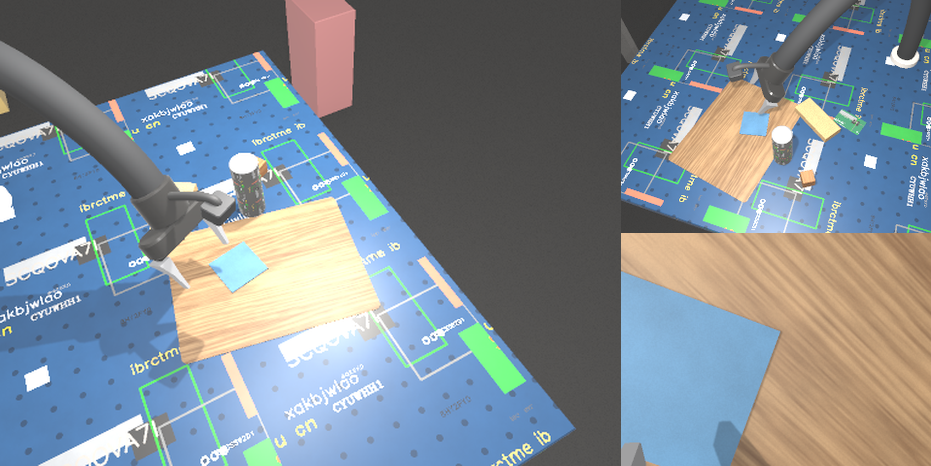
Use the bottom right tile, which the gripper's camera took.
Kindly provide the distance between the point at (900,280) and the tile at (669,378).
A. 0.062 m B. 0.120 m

B

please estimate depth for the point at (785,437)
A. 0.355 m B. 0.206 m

B

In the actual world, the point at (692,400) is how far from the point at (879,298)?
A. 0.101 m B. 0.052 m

A

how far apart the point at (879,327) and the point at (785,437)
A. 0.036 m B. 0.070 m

B

